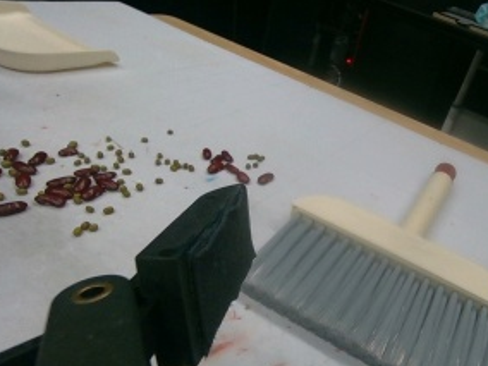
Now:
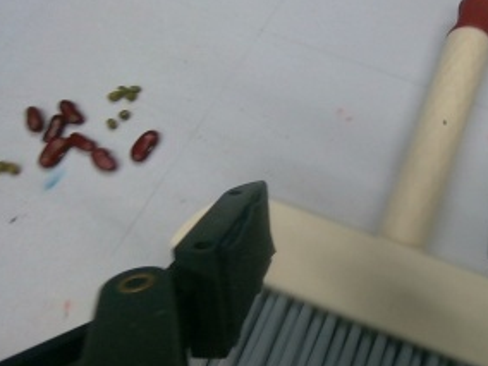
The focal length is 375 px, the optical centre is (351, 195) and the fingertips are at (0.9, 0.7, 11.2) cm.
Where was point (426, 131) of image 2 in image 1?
[420, 202]
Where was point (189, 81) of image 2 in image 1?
[291, 162]
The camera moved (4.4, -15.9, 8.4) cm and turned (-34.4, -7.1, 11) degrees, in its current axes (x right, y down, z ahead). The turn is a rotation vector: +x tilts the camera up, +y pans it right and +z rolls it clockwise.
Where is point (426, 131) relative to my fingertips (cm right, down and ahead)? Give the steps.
Same point in image 1: (420, 202)
Lens distortion: small
Corrected for the turn = (420, 202) rotated by (34.4, 7.1, -11) degrees = (465, -79)
Disparity in y = -79 - 131 = -210 px
Pixels from centre = -79 - 195 = -274 px
Depth = (focal length * move down - pixels from centre * move ahead) / disparity = (375 * (-15.9) - (-274) * 8.4) / (-210) = (-5962.5 - (-2301.6)) / (-210) = -3660.9 / (-210) = 17.4 cm
Right of the camera = (x - centre x) * depth / focal length = (426 - 351) * 17.4 / 375 = 3.5 cm
Down from the camera = (y - centre y) * depth / focal length = (131 - 195) * 17.4 / 375 = -3.0 cm
Offset = (right, down, depth) - fingertips = (3.5, -3.0, 17.4) - (0.9, 0.7, 11.2) = (2.6, -3.7, 6.2) cm
Would the fingertips close on that exact spot? no
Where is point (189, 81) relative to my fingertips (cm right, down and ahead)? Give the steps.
Same point in image 1: (291, 162)
Lens distortion: small
Corrected for the turn = (291, 162) rotated by (34.4, 7.1, -11) degrees = (297, -96)
Disparity in y = -96 - 81 = -177 px
Pixels from centre = -96 - 195 = -291 px
Depth = (focal length * move down - pixels from centre * move ahead) / disparity = (375 * (-15.9) - (-291) * 8.4) / (-177) = (-5962.5 - (-2444.4)) / (-177) = -3518.1 / (-177) = 19.9 cm
Right of the camera = (x - centre x) * depth / focal length = (189 - 351) * 19.9 / 375 = -8.6 cm
Down from the camera = (y - centre y) * depth / focal length = (81 - 195) * 19.9 / 375 = -6.0 cm
Offset = (right, down, depth) - fingertips = (-8.6, -6.0, 19.9) - (0.9, 0.7, 11.2) = (-9.5, -6.7, 8.7) cm
Would the fingertips close on that exact spot? no
